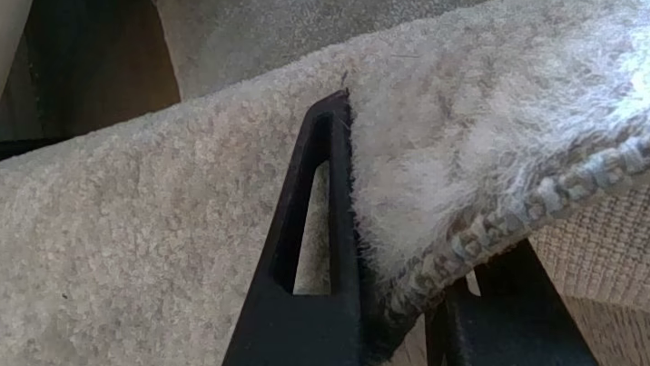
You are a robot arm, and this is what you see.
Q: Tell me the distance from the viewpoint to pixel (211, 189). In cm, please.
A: roughly 15 centimeters
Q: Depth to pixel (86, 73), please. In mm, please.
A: roughly 744 millimeters
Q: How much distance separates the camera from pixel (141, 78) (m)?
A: roughly 0.62 meters
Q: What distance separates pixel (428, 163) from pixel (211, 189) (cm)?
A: roughly 7 centimeters
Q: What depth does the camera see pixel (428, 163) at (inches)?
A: roughly 4 inches
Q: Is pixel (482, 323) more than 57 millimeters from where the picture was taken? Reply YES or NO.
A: YES
